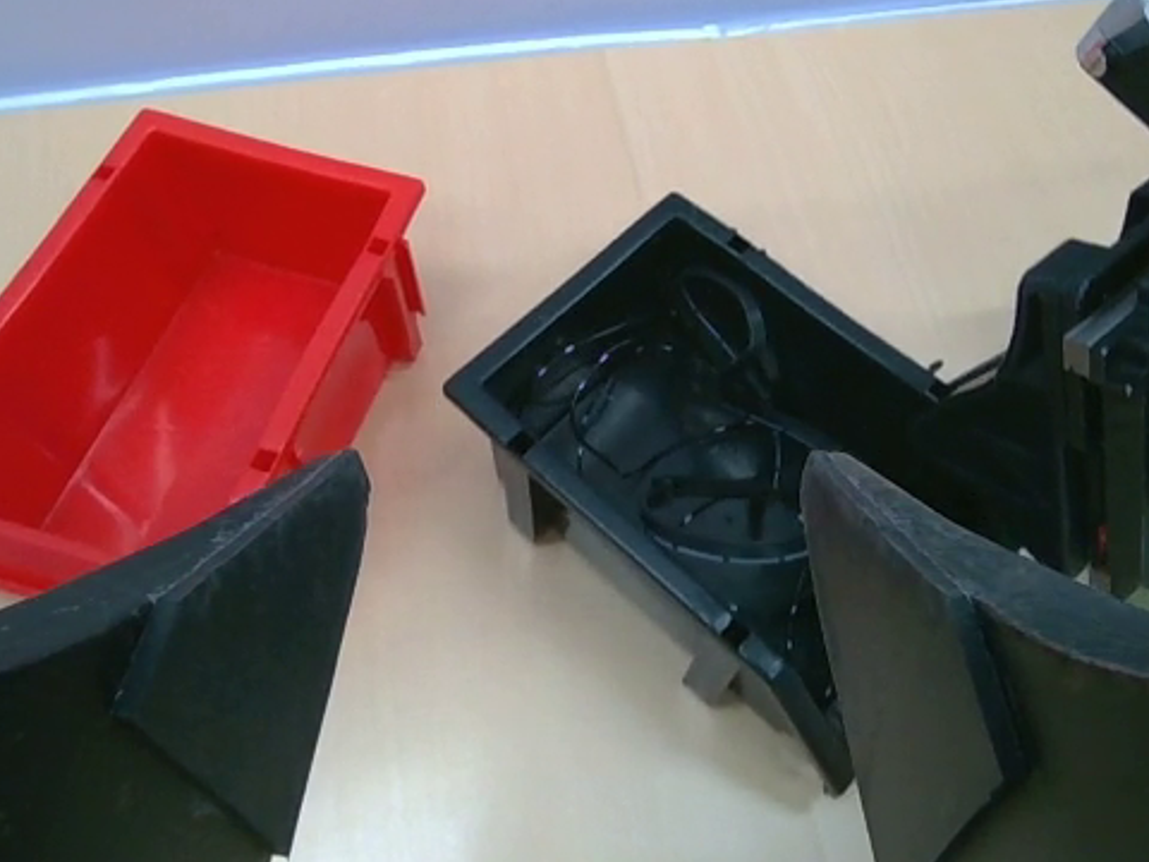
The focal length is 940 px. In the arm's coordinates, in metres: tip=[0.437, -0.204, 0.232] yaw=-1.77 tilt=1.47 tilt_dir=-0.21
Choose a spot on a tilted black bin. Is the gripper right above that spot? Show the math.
Tilted black bin: pixel (661, 403)
Going straight down, the gripper lands at: (576, 749)
Gap right in the picture ~ 0.032 m
Gap up in the picture ~ 0.125 m
Picture right, in the arm's axes = (cos(yaw), sin(yaw)) = (cos(-1.77), sin(-1.77)) = (-0.198, -0.980)
Picture up, in the arm's axes = (-sin(yaw), cos(yaw)) = (0.980, -0.198)
Move = gap right * picture right + gap up * picture up = 0.032 * (-0.198, -0.980) + 0.125 * (0.980, -0.198) = (0.116, -0.056) m
New position = tip + move = (0.437, -0.204) + (0.116, -0.056) = (0.553, -0.260) m
Distance to move = sqrt(0.116**2 + (-0.056)**2) = 0.129 m
Lined up (within 0.02 m)? 0.129 >= 0.02, so no
